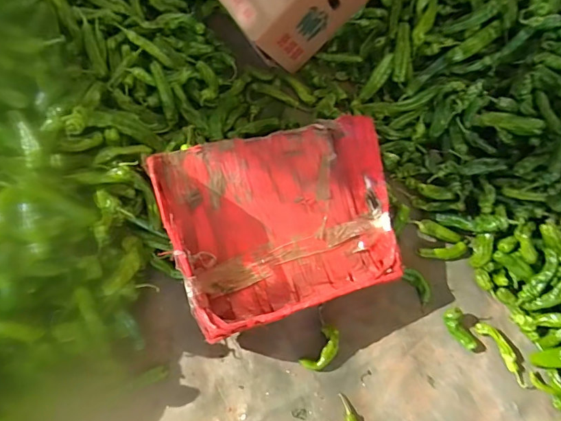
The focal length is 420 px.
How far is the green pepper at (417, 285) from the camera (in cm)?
115.6
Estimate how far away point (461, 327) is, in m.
1.080
